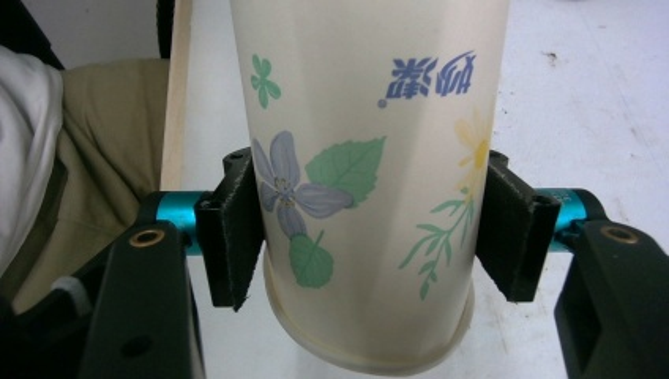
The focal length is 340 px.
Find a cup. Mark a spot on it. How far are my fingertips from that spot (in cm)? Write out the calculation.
Where the fingertips would meet: pixel (361, 209), depth: about 11.2 cm
Cup: pixel (370, 75), depth: about 6.2 cm
Ahead = object depth - fingertip depth = 6.2 - 11.2 = -5.0 cm
Right of the fingertips: about -0.2 cm
Down from the fingertips: about -2.7 cm
Distance = sqrt(ahead^2 + right^2 + down^2) = sqrt((-5.0)^2 + (-0.2)^2 + (-2.7)^2) = 5.7 cm
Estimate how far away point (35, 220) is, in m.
0.261
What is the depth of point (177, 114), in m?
0.215
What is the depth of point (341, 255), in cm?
7.9
